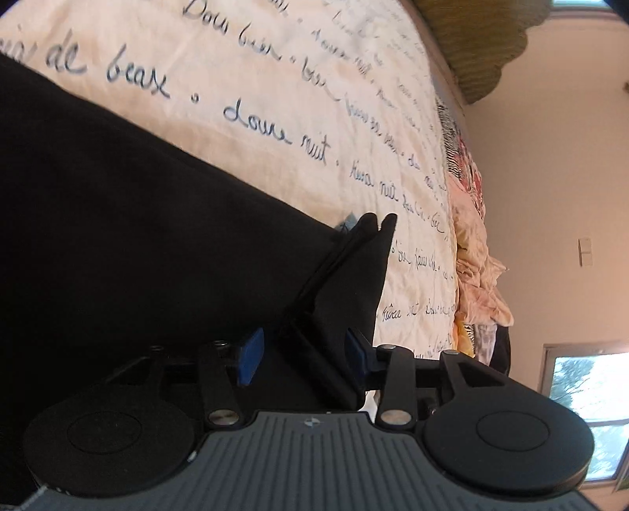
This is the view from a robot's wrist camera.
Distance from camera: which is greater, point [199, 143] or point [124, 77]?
Point [199, 143] is the more distant one.
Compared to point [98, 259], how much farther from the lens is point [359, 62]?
Looks like 15.2 centimetres.
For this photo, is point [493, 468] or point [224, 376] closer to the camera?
Point [493, 468] sits closer.
